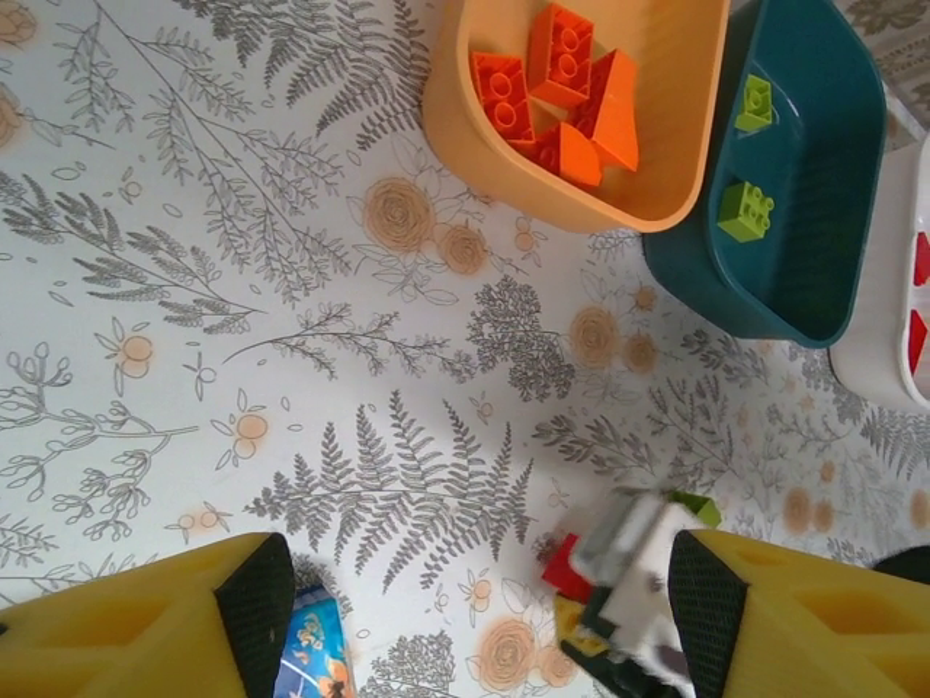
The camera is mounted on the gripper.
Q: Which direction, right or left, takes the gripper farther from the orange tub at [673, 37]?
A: Left.
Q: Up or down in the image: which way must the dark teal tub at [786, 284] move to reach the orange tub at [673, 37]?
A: Up.
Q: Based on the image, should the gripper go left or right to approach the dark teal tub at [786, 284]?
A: Right.
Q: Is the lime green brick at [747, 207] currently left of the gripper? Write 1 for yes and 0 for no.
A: 0
